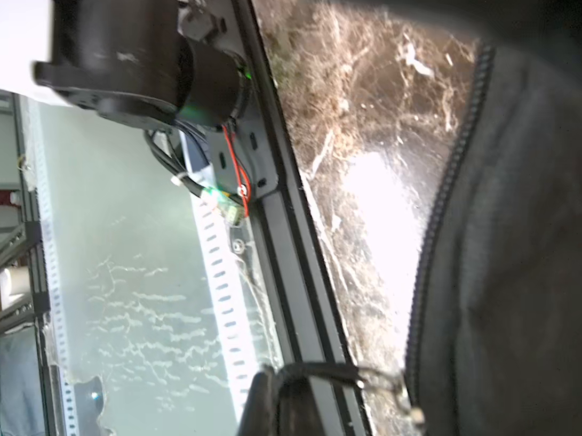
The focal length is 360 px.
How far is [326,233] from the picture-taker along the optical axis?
282 millimetres

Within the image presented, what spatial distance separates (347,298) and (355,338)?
1.07 inches

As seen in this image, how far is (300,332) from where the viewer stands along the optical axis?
29.8cm

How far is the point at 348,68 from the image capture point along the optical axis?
10.39 inches

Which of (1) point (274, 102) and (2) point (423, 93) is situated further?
(1) point (274, 102)

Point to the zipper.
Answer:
[448, 183]

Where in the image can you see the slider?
(412, 416)

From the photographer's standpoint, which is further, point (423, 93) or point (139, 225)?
point (139, 225)

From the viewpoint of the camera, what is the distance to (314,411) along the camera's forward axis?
0.081 metres

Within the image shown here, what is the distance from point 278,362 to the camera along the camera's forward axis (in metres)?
0.308

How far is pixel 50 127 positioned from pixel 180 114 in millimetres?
414

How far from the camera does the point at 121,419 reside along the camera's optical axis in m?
0.453

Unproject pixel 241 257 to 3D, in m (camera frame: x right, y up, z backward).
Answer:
(-0.046, -0.032, -0.329)

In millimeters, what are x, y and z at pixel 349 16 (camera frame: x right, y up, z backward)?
(44, 142, -260)

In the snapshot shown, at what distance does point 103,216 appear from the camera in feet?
1.541

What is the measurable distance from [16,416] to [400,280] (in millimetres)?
904

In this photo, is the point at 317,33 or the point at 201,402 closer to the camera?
the point at 317,33

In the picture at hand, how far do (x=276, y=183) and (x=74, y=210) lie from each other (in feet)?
1.238

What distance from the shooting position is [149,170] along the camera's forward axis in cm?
40.9
